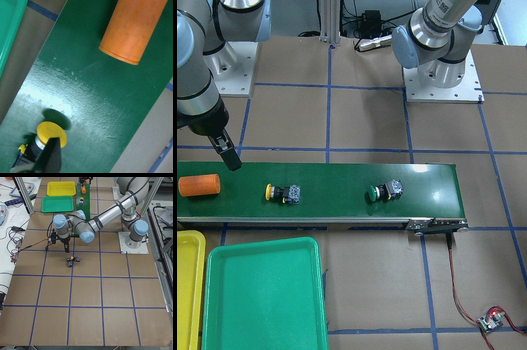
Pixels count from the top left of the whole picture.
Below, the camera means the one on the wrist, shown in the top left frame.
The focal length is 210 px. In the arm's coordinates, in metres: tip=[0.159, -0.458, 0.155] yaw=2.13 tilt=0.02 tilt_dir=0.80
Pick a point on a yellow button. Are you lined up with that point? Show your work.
Yellow button: pixel (49, 131)
Where the gripper would land: (116, 102)
Gap right in the picture: about -0.082 m
Gap up in the picture: about -0.031 m
Picture right, in the arm's axes = (cos(yaw), sin(yaw)) = (cos(2.13), sin(2.13)) = (-0.531, 0.848)
Picture up, in the arm's axes = (-sin(yaw), cos(yaw)) = (-0.848, -0.531)
Move = gap right * picture right + gap up * picture up = -0.082 * (-0.531, 0.848) + (-0.031) * (-0.848, -0.531) = (0.070, -0.053) m
Target = tip + move = (0.159, -0.458) + (0.070, -0.053) = (0.229, -0.511) m
Distance to move = sqrt(0.070^2 + (-0.053)^2) = 0.088 m
Lined up (within 0.02 m)? 0.088 >= 0.02, so no
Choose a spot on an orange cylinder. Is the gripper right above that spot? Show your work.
Orange cylinder: pixel (135, 18)
Where the gripper would land: (116, 102)
Gap right in the picture: about 0.018 m
Gap up in the picture: about 0.096 m
Picture right, in the arm's axes = (cos(yaw), sin(yaw)) = (cos(2.13), sin(2.13)) = (-0.531, 0.848)
Picture up, in the arm's axes = (-sin(yaw), cos(yaw)) = (-0.848, -0.531)
Move = gap right * picture right + gap up * picture up = 0.018 * (-0.531, 0.848) + 0.096 * (-0.848, -0.531) = (-0.091, -0.036) m
Target = tip + move = (0.159, -0.458) + (-0.091, -0.036) = (0.068, -0.494) m
Distance to move = sqrt((-0.091)^2 + (-0.036)^2) = 0.098 m
Lined up (within 0.02 m)? 0.098 >= 0.02, so no
